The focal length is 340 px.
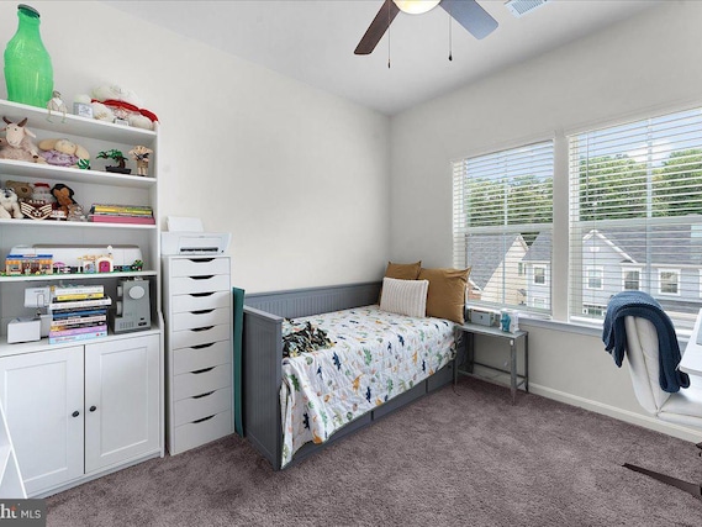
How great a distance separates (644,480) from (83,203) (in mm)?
3501

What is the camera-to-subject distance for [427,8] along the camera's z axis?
5.20ft

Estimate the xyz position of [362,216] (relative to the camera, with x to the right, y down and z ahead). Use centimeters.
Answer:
(12, -51, 365)

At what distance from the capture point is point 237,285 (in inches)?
105

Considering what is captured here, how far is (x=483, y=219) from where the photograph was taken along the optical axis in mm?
3153

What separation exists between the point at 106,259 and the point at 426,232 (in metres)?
2.75

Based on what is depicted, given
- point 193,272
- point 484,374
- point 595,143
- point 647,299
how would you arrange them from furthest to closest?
point 484,374
point 595,143
point 193,272
point 647,299

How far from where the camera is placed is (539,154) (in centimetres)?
276

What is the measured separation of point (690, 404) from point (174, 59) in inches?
139

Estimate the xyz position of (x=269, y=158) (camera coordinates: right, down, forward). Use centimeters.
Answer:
(-70, -90, 288)

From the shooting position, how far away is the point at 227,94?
2.62m

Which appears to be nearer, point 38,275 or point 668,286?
point 38,275

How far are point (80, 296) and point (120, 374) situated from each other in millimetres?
465

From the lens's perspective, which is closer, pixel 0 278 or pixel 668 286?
pixel 0 278

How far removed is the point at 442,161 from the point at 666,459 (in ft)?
9.11

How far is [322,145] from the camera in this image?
129 inches

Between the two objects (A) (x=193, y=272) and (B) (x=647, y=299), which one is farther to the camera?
(A) (x=193, y=272)

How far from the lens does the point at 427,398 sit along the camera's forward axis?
2715 mm

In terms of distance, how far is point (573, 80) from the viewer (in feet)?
8.27

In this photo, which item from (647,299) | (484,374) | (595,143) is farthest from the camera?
(484,374)

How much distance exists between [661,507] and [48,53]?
155 inches

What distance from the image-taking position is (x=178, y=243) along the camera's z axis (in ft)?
6.90

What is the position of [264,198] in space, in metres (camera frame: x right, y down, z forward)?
(-0.73, -0.56, 2.86)
